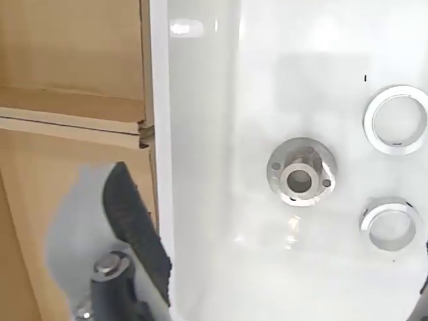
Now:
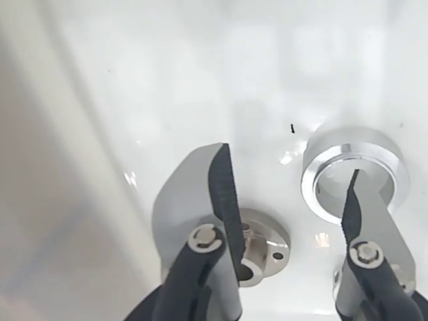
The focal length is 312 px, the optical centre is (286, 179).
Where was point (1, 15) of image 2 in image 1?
out of view
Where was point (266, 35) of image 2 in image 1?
[365, 14]
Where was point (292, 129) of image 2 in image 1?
[365, 78]
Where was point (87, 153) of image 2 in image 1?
[211, 73]
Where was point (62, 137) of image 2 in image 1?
[198, 57]
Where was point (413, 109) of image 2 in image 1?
out of view
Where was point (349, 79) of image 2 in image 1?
[407, 51]
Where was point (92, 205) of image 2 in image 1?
[191, 118]
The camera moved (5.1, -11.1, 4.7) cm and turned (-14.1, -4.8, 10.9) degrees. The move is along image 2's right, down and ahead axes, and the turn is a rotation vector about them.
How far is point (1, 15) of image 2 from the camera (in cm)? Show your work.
Same point in image 1: out of view, so can't triangulate
Depth: about 12.6 cm
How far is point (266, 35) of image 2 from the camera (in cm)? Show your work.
Same point in image 1: (365, 14)
Lens distortion: small
Without the rotation = (365, 14) rotated by (14.1, 4.8, -10.9) degrees = (363, -126)
Parallax in y = -126 - 35 = -161 px
Pixels from centre = -126 - 179 = -305 px
Depth = (focal length * move down - pixels from centre * move ahead) / parallax = (312 * (-11.1) - (-305) * 4.7) / (-161) = (-3463.2 - (-1433.5)) / (-161) = -2029.7 / (-161) = 12.6 cm
